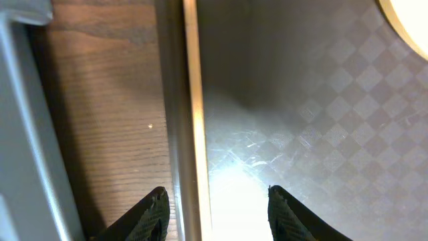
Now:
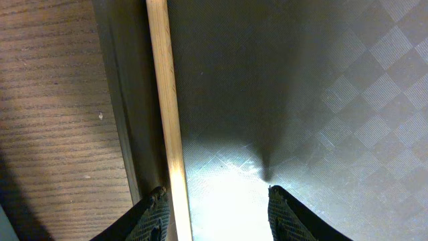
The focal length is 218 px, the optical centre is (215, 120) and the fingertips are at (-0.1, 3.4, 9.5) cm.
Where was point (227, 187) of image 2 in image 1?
[236, 177]
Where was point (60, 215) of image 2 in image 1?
[112, 202]
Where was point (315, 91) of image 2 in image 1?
[293, 107]
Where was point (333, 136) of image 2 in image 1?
[309, 138]
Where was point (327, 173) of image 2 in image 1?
[308, 166]
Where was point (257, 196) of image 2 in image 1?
[258, 184]
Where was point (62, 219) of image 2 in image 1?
[113, 205]
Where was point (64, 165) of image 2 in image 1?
[121, 161]
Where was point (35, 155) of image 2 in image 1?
[101, 154]
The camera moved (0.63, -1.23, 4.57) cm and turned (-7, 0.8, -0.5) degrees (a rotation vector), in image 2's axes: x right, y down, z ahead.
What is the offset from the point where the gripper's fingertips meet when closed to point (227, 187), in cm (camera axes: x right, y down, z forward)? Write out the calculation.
In image 1: (236, 177)
Lens distortion: small
Corrected for the turn = (236, 177) rotated by (7, -0.8, 0.5) degrees = (232, 149)
Shift in y = 149 - 187 = -38 px
Pixels from centre = 149 - 120 = 29 px
Depth = (focal length * move down - pixels from centre * move ahead) / shift = (218 * (-1.23) - 29 * 4.57) / (-38) = (-268.14 - 132.53) / (-38) = -400.67 / (-38) = 10.5 cm
Right of the camera = (x - centre x) * depth / focal length = (227 - 215) * 10.5 / 218 = 0.6 cm
Down from the camera = (y - centre y) * depth / focal length = (187 - 120) * 10.5 / 218 = 3.2 cm
From the fingertips = (right, down, depth) - fingertips = (0.6, 3.2, 10.5) - (-0.1, 3.4, 9.5) = (0.7, -0.2, 1.0) cm
Is that point where the fingertips would close? maybe
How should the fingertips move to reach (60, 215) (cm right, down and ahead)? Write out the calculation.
In image 1: (112, 202)
Lens distortion: small
Corrected for the turn = (112, 202) rotated by (7, -0.8, 0.5) degrees = (112, 172)
Shift in x = 112 - 60 = 52 px
Pixels from centre = 112 - 215 = -103 px
Depth = (focal length * move right - pixels from centre * move ahead) / shift = (218 * 0.63 - (-103) * 4.57) / 52 = (137.34 - (-470.71)) / 52 = 608.05 / 52 = 11.7 cm
Right of the camera: about -8.5 cm
Down from the camera: about 5.2 cm
From the fingertips = (right, down, depth) - fingertips = (-8.5, 5.2, 11.7) - (-0.1, 3.4, 9.5) = (-8.4, 1.8, 2.2) cm
Is that point where the fingertips would close? no
